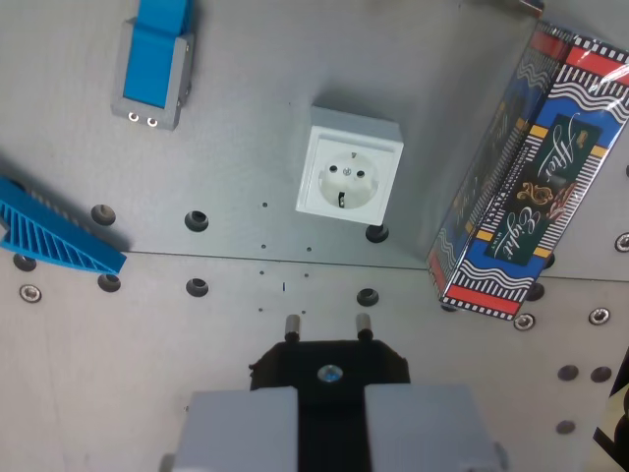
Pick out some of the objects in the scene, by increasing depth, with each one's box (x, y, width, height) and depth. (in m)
1. blue plastic part: [124, 0, 69, 108]; 0.359 m
2. blue and gray clamp: [111, 0, 84, 131]; 0.369 m
3. white power socket: [296, 107, 108, 118]; 0.399 m
4. blue plastic part: [0, 178, 127, 96]; 0.423 m

